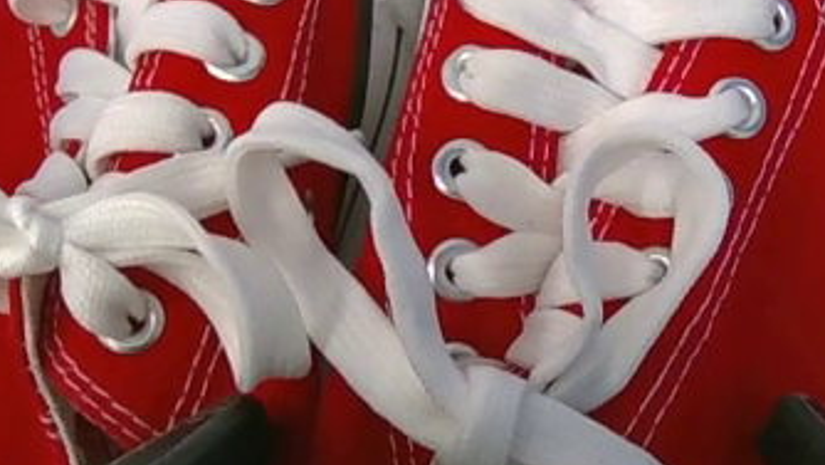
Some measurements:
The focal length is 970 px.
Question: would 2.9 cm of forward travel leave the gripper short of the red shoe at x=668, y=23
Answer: yes

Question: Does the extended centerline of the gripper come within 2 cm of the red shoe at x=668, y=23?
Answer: no

